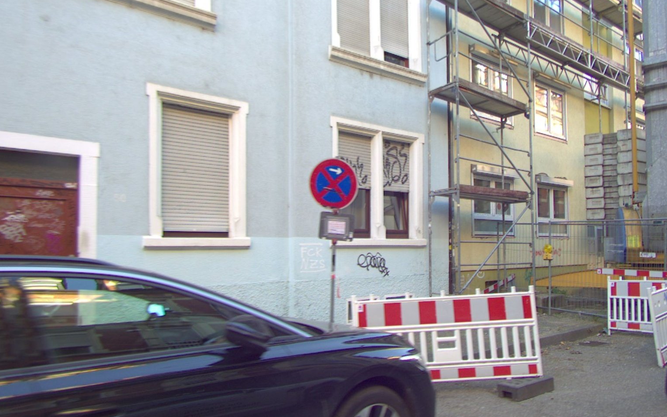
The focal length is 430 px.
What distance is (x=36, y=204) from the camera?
5.58m

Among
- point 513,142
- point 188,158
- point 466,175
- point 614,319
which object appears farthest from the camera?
point 513,142

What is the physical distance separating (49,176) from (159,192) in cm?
135

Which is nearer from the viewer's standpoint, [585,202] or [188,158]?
[188,158]

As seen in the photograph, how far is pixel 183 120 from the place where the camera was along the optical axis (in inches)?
260

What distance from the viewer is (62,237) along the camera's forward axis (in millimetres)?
5672

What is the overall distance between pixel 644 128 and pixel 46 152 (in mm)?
11030

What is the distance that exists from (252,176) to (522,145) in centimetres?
789

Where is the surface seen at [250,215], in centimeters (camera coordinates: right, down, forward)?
(-134, 11, 700)

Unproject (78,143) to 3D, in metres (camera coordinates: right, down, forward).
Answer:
(-3.30, -0.80, 5.66)

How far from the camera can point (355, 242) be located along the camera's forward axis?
788cm

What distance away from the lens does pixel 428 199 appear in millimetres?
8839

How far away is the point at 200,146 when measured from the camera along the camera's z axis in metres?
6.72

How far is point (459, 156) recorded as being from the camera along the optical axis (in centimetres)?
999

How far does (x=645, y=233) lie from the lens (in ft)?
30.5

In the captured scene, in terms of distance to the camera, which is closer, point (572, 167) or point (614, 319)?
point (614, 319)

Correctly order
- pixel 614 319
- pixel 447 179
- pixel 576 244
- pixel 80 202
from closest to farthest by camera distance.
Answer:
pixel 80 202 < pixel 614 319 < pixel 447 179 < pixel 576 244

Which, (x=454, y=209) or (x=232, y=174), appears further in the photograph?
(x=454, y=209)

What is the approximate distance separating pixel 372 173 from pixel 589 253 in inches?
376

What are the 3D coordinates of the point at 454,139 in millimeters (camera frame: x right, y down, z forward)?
(2791, -1519, 9962)

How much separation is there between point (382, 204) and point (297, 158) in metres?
2.69

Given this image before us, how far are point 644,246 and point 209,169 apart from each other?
950cm

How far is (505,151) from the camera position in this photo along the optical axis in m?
11.1
